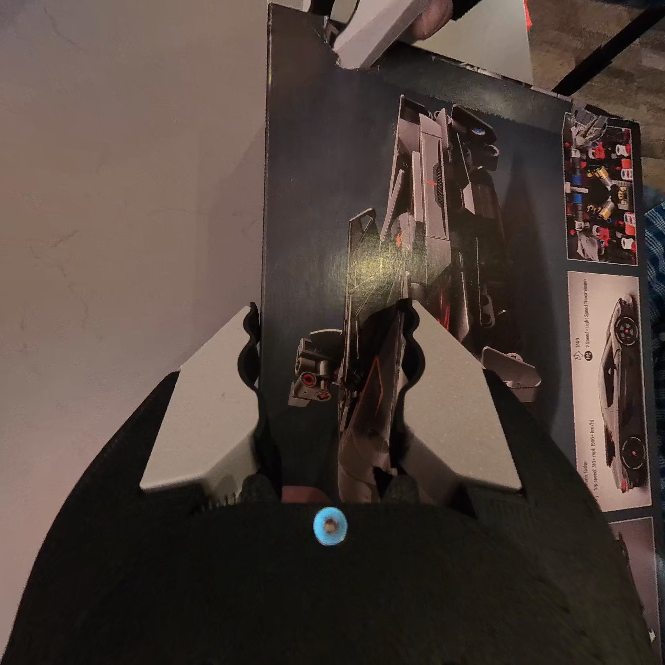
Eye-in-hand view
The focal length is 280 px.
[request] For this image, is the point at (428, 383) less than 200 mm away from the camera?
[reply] Yes.
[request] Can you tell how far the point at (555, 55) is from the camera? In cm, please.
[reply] 129.6 cm.
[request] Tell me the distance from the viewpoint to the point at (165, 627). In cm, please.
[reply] 3.9 cm.
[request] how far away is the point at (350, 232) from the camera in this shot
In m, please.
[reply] 0.141 m.
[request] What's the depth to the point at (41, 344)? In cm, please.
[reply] 15.9 cm.
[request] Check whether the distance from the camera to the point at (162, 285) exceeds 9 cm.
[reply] Yes.
